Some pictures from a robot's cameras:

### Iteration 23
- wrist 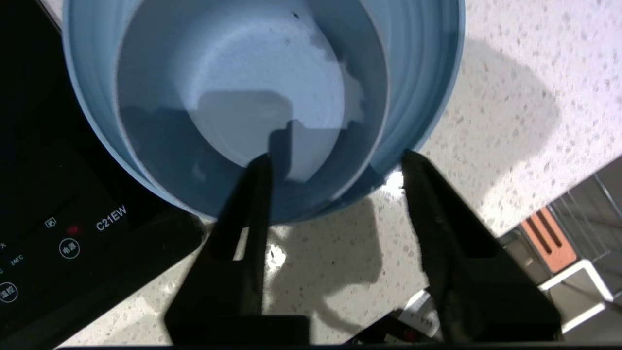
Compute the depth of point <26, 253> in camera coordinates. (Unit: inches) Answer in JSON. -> {"result_in": 7.0}
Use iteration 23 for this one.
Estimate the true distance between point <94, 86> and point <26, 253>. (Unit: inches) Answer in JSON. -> {"result_in": 4.2}
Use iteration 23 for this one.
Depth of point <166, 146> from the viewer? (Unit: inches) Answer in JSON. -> {"result_in": 5.7}

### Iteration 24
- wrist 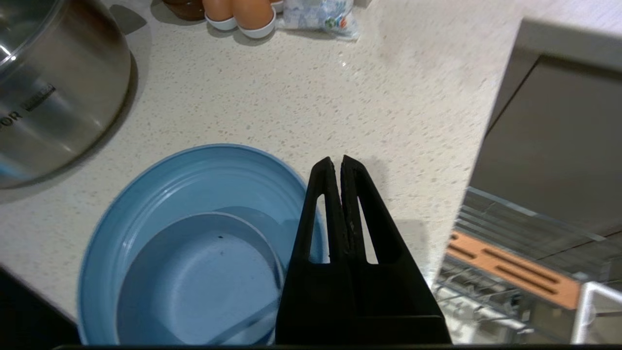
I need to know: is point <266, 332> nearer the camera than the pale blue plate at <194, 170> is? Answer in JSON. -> {"result": true}
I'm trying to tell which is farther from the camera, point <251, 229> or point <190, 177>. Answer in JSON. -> {"result": "point <190, 177>"}
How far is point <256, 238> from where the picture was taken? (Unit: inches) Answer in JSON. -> {"result_in": 9.4}

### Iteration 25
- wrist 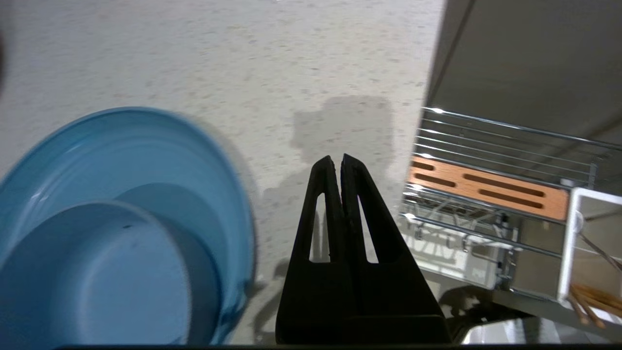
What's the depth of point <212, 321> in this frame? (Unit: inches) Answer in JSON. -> {"result_in": 6.6}
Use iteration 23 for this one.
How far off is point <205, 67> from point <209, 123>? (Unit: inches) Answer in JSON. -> {"result_in": 1.1}

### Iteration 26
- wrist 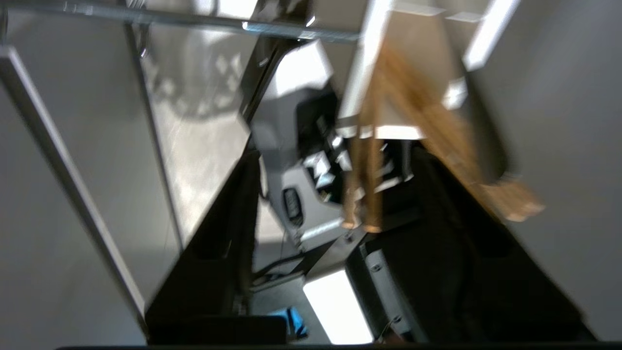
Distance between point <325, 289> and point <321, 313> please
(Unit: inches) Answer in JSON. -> {"result_in": 1.5}
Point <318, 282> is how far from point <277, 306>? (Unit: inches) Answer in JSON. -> {"result_in": 2.7}

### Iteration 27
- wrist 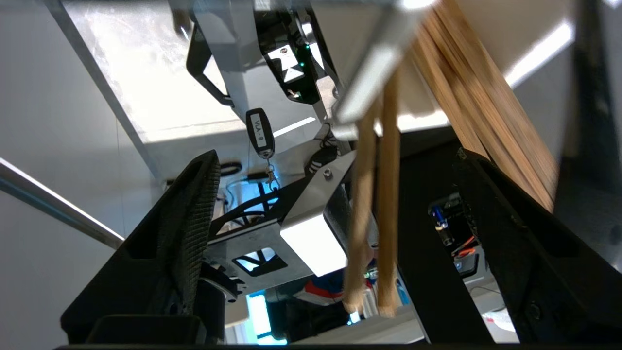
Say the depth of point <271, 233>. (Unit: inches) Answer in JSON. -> {"result_in": 13.7}
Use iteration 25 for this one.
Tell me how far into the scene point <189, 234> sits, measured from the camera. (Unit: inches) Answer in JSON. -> {"result_in": 7.8}
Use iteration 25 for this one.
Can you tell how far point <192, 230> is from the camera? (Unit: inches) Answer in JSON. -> {"result_in": 8.1}

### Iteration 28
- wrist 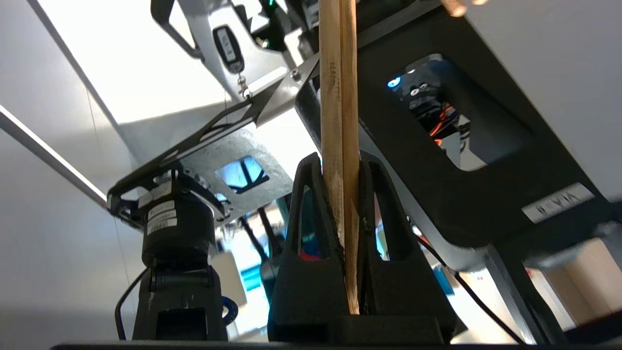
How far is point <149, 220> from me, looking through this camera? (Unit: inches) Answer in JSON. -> {"result_in": 14.6}
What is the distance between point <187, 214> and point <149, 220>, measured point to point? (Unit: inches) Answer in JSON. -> {"result_in": 1.8}
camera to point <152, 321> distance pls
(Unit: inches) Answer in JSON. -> {"result_in": 11.8}
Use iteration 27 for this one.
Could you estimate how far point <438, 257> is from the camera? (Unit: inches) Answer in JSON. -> {"result_in": 10.4}
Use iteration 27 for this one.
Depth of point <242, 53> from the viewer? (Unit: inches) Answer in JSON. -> {"result_in": 20.7}
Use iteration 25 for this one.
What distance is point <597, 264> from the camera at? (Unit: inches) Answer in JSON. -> {"result_in": 16.2}
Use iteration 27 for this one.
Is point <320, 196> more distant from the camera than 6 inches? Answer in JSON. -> {"result": true}
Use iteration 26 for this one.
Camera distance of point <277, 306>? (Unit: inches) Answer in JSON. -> {"result_in": 15.2}
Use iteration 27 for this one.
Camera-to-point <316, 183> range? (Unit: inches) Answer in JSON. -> {"result_in": 13.7}
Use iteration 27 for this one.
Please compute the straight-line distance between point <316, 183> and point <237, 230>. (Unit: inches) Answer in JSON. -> {"result_in": 3.9}
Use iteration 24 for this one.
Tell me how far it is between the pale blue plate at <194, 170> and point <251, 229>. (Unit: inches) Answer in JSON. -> {"result_in": 3.6}
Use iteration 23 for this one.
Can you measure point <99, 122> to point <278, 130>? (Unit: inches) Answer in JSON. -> {"result_in": 3.3}
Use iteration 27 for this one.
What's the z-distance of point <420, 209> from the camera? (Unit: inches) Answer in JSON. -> {"result_in": 11.4}
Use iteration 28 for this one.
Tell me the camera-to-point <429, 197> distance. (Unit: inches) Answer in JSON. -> {"result_in": 9.2}
